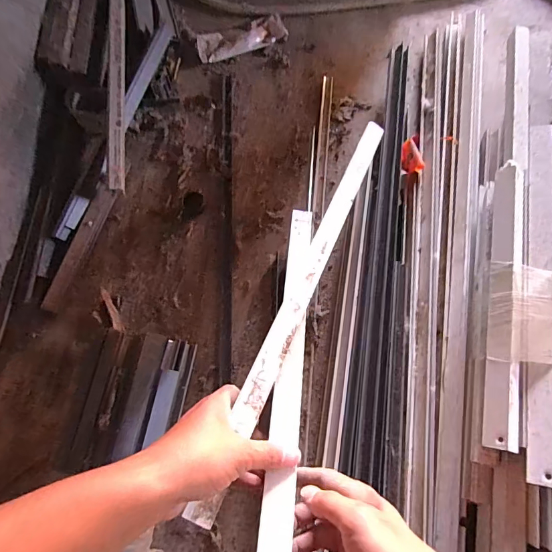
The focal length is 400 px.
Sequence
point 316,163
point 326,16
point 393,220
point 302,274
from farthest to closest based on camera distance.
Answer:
point 326,16
point 316,163
point 393,220
point 302,274

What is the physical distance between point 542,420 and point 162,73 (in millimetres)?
842

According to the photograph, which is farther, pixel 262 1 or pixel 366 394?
pixel 262 1

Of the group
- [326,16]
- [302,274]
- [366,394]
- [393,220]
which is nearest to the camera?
[302,274]

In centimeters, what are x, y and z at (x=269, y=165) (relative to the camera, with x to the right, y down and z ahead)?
(-1.2, -20.1, 73.7)

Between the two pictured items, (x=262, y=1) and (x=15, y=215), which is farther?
(x=262, y=1)

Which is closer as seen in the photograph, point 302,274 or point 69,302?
point 302,274

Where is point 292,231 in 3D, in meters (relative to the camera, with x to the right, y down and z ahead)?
(0.024, -0.062, 0.560)

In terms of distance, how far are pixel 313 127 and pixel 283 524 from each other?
65.2 centimetres

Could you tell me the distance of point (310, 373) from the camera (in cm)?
59.1

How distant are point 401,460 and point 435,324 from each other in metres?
0.195

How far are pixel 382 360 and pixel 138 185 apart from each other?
1.694 ft

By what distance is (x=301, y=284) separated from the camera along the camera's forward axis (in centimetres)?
45.7

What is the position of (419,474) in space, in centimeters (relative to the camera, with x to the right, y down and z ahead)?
(18.2, 25.1, 49.8)

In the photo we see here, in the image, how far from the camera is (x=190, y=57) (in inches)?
32.77

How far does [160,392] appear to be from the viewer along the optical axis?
0.507m

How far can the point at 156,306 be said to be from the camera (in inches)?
25.50

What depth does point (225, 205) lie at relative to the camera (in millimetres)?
700

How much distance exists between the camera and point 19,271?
2.189 feet

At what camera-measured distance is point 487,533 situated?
457 millimetres

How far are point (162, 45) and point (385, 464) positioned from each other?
82.0 centimetres

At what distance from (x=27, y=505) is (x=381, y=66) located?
0.884 metres

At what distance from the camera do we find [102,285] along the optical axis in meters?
0.668
